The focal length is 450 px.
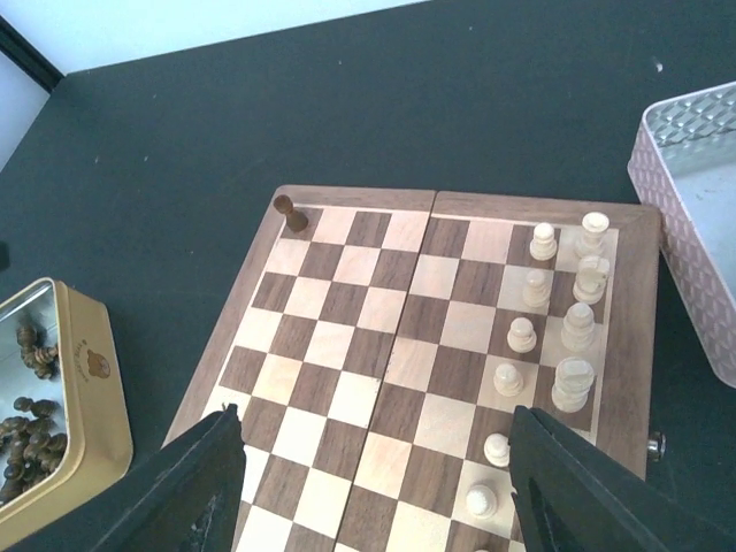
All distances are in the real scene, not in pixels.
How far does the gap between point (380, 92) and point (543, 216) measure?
0.747 ft

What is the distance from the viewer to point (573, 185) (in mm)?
327

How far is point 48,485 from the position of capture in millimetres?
291

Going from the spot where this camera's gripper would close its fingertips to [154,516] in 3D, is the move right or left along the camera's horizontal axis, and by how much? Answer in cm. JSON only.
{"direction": "left", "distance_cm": 3.0}

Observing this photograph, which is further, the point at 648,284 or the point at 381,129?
the point at 381,129

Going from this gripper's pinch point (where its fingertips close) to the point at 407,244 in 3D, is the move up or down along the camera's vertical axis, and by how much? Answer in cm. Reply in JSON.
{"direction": "up", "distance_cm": 5.7}

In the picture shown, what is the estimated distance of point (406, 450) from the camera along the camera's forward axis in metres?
0.257

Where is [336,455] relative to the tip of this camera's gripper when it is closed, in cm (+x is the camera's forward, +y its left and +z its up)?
(17.3, 1.9, -7.4)

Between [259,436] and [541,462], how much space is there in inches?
9.65

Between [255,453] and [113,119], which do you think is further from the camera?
[113,119]

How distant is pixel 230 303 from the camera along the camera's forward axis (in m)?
0.350

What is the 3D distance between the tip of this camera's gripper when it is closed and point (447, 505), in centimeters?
17.2

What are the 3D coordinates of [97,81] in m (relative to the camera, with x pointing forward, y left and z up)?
(0.664, 0.397, 0.293)

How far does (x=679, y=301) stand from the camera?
0.885ft

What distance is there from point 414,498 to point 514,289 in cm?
13.6

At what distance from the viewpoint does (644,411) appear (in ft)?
0.750

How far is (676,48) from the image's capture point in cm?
35.5

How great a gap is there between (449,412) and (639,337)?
0.370 feet

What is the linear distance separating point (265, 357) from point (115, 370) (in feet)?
0.519

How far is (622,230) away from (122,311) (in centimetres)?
41.6

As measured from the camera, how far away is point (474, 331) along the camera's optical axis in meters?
0.276

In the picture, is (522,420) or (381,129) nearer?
(522,420)

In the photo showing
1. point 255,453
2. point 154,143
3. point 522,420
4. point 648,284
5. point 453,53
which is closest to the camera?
point 522,420

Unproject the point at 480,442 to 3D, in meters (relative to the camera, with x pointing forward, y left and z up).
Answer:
(0.247, -0.064, -0.091)

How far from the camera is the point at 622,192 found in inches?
12.34

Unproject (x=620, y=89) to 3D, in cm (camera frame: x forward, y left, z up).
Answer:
(35.4, -20.4, 15.0)

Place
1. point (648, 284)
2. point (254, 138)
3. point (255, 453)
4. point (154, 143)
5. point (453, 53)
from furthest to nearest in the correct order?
point (154, 143)
point (254, 138)
point (453, 53)
point (255, 453)
point (648, 284)
